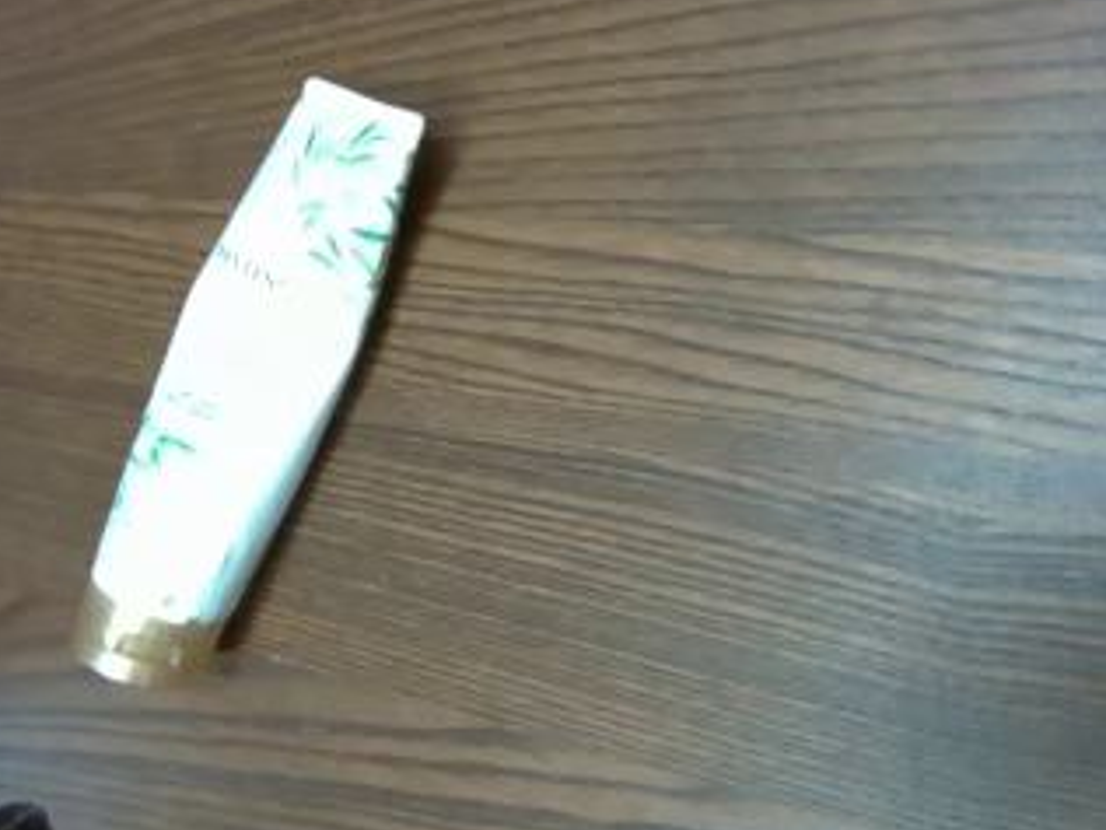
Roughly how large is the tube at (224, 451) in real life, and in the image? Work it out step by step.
Physical size ≈ 21.2 cm
Endpoints: (137, 684), (358, 94)
Apparent size = √((358 - 137)² + (684 - 94)²) = 630 px
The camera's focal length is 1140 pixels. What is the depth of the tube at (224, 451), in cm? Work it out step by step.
Distance from the camera = focal length × physical size / apparent size = 1140 × 21.2 / 630 = 38.4 cm
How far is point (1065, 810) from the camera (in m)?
0.30
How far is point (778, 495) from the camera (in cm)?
33.2
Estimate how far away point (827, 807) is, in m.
0.32
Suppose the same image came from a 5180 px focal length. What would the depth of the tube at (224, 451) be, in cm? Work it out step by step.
Distance from the camera = focal length × physical size / apparent size = 5180 × 21.2 / 630 = 174.3 cm
